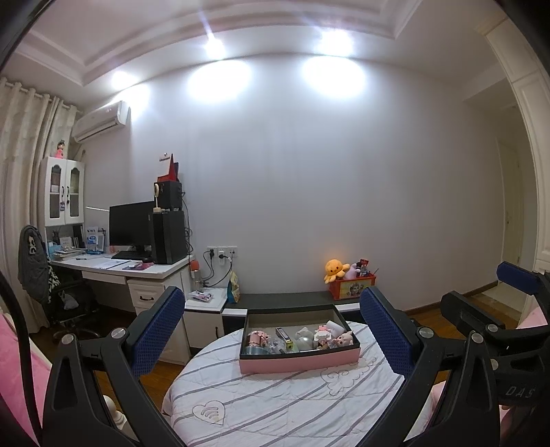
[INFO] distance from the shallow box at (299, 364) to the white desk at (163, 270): 1.1 metres
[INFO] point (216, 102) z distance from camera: 1.6 metres
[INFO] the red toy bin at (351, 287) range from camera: 1.4 metres
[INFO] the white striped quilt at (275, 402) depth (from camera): 0.3 metres
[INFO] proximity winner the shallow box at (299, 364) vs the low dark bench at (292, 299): the shallow box
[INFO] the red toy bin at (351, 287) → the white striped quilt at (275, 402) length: 1.3 metres
